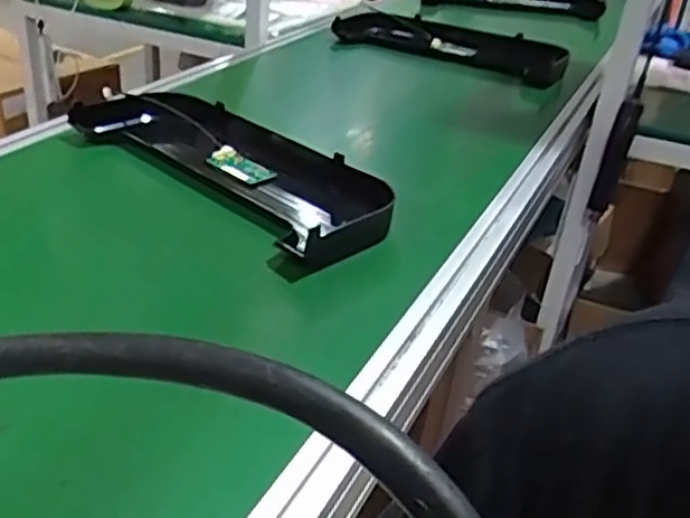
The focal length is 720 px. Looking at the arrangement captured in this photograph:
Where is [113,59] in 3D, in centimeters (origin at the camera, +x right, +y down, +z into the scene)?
(-78.0, -67.0, 235.5)

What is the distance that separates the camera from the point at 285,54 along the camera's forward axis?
1.514m

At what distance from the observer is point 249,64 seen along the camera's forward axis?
1493mm

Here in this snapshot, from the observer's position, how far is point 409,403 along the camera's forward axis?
26.24 inches

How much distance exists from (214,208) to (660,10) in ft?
3.721

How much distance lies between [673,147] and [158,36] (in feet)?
3.704

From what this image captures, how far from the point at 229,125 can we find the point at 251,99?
54.4 cm

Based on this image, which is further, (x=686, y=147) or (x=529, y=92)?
(x=529, y=92)

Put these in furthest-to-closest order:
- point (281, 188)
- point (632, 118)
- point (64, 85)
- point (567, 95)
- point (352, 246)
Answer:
point (64, 85) → point (567, 95) → point (632, 118) → point (281, 188) → point (352, 246)

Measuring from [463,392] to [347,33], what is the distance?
0.876 meters

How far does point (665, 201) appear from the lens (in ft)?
7.506

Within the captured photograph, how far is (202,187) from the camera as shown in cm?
90.4

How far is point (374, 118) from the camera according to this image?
1.556 metres

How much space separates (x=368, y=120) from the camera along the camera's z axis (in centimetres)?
155.7

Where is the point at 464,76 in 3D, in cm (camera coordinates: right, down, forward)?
(24.8, -38.2, 152.9)

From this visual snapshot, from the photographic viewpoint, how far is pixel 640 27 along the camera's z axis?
156.8 centimetres

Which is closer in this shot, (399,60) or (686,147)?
(686,147)

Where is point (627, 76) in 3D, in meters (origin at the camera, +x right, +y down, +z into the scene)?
(0.623, -0.404, 1.650)

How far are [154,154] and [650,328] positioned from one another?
0.844 metres

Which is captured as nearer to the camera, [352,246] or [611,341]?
[611,341]

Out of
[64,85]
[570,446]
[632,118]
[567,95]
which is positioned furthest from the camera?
[64,85]

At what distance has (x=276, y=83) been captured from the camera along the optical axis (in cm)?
153.5

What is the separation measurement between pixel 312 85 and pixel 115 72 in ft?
3.754
